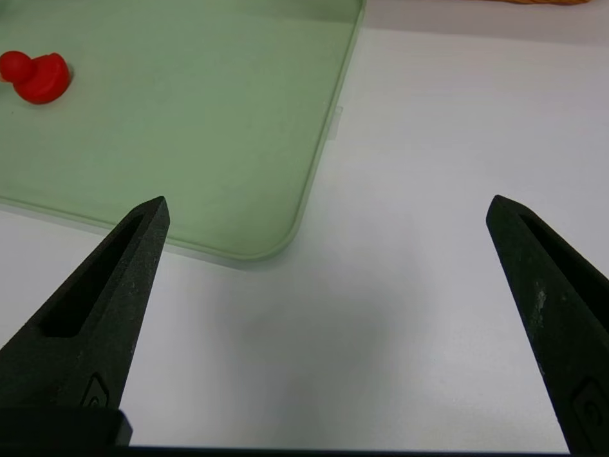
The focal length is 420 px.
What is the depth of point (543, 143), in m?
0.28
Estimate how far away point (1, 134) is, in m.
0.36
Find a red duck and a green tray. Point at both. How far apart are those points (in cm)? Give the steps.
Red duck: at (37, 75), depth ≈ 35.6 cm
Green tray: at (188, 119), depth ≈ 33.6 cm
Difference in the image plane ≈ 14.2 cm
Depth difference = 35.6 - 33.6 = 2.0 cm
Total distance = √(difference in the image plane² + depth difference²) = √(14.2² + 2.0²) = 14.3 cm
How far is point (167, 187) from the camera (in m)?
0.31
